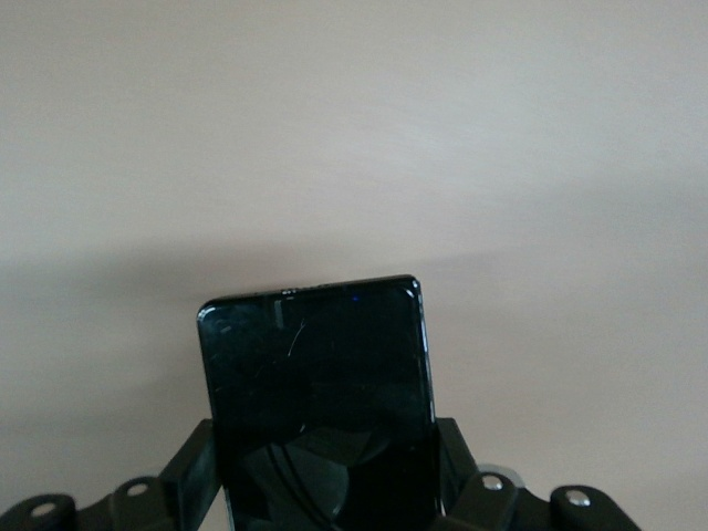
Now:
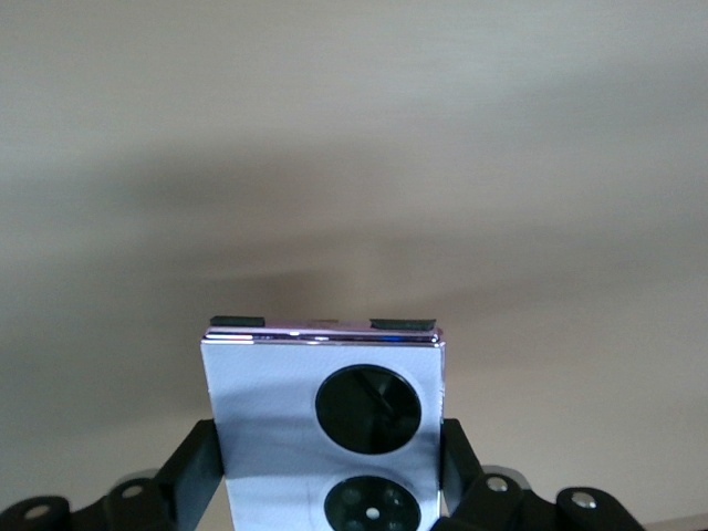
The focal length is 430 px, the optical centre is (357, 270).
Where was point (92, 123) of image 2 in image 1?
[3, 159]
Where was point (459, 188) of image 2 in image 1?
[380, 240]
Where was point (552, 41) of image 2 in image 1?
[462, 107]
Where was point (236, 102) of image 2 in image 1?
[157, 147]
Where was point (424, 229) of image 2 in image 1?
[345, 280]
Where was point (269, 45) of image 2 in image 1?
[193, 97]
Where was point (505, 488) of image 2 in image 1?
on the gripper
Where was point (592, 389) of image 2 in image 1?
[530, 457]
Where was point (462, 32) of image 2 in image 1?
[379, 95]
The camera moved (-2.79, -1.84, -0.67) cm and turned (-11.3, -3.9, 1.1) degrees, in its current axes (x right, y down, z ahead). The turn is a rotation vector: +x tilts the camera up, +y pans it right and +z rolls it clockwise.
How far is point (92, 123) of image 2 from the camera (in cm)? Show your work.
Same point in image 1: (3, 159)
Lens distortion: small
Corrected for the turn = (3, 159) rotated by (11.3, 3.9, -1.1) degrees = (24, 78)
Parallax in x = 24 − 92 = -68 px
Pixels from centre = 24 − 357 = -333 px
Depth = (focal length × move right − pixels from centre × move ahead) ÷ parallax = (430 × (-2.79) − (-333) × (-0.67)) ÷ (-68) = (-1199.7 − 223.11) ÷ (-68) = -1422.81 ÷ (-68) = 20.9 cm
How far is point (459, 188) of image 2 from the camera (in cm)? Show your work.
Same point in image 1: (380, 240)
Lens distortion: small
Corrected for the turn = (380, 240) rotated by (11.3, 3.9, -1.1) degrees = (409, 151)
Parallax in x = 409 − 459 = -50 px
Pixels from centre = 409 − 357 = 52 px
Depth = (focal length × move right − pixels from centre × move ahead) ÷ parallax = (430 × (-2.79) − 52 × (-0.67)) ÷ (-50) = (-1199.7 − (-34.84)) ÷ (-50) = -1164.86 ÷ (-50) = 23.3 cm
